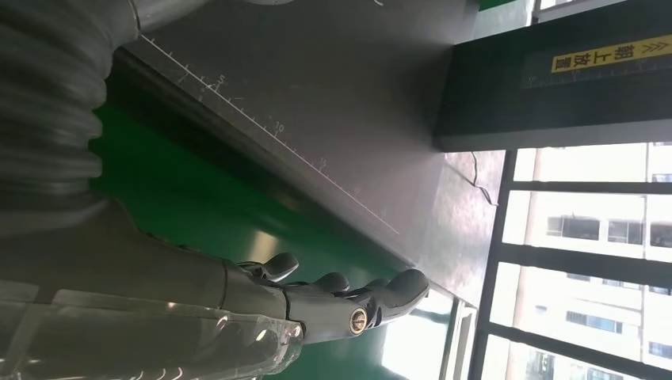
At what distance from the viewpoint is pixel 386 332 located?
505 mm

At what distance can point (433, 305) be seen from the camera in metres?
0.617
